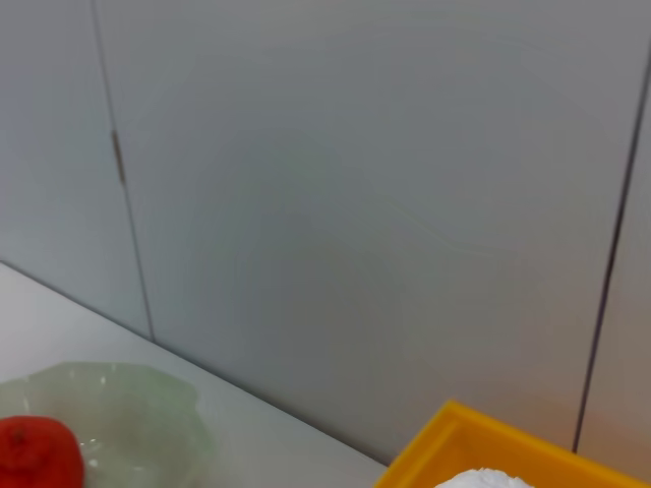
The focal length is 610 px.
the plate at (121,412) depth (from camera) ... 48.9 centimetres
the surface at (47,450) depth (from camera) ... 40.0 centimetres
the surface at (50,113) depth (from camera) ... 56.7 centimetres
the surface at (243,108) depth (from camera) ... 41.1 centimetres
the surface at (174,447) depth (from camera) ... 47.2 centimetres
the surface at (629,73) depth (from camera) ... 27.1 centimetres
